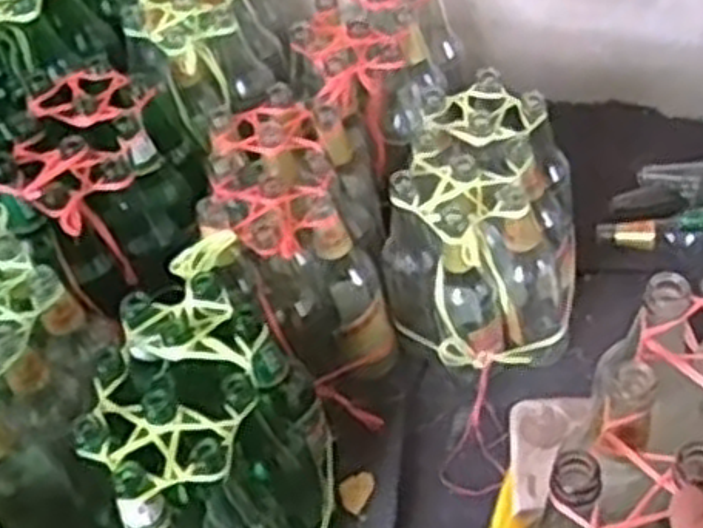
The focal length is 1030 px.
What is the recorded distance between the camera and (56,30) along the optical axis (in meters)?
1.373

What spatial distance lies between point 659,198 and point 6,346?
773 millimetres

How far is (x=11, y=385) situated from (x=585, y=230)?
695 millimetres

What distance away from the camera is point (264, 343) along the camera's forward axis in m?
0.963

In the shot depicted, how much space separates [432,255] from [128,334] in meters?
0.320

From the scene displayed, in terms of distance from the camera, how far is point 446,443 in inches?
45.18

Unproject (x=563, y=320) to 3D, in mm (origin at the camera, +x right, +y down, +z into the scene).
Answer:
(253, 67, 1201)

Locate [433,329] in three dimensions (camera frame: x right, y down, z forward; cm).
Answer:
(9.7, 7.4, 116.9)

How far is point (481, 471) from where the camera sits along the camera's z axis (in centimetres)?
109.9

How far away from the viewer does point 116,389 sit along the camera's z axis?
93.1 centimetres

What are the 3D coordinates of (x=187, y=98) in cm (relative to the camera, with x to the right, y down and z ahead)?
(-19.5, -20.3, 127.7)

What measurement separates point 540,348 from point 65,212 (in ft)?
1.772

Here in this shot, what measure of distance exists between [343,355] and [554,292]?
9.95 inches

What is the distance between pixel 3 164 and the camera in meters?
1.110

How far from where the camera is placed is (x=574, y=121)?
4.638ft

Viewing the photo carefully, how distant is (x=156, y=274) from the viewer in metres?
1.204

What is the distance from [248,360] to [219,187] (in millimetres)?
239

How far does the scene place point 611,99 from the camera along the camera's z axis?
1.416 metres
